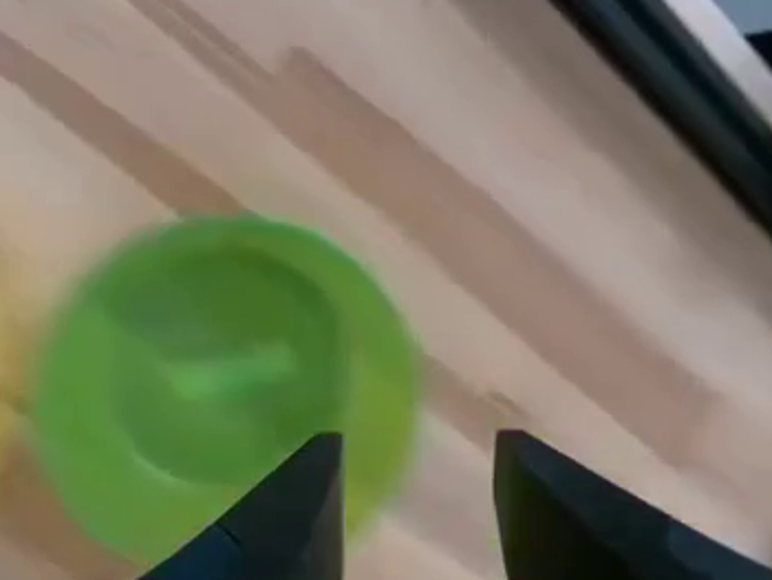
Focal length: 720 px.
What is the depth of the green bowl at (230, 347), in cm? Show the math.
Physical size ≈ 14.2 cm
Edge pixels: (33, 413), (415, 353)
Apparent size = √((415 - 33)² + (413 - 353)²) = 387 px
Distance from the camera = focal length · physical size / apparent size = 720 · 14.2 / 387 = 26.4 cm
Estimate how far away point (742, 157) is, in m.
0.280
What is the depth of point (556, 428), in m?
0.303
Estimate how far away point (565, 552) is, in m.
0.078
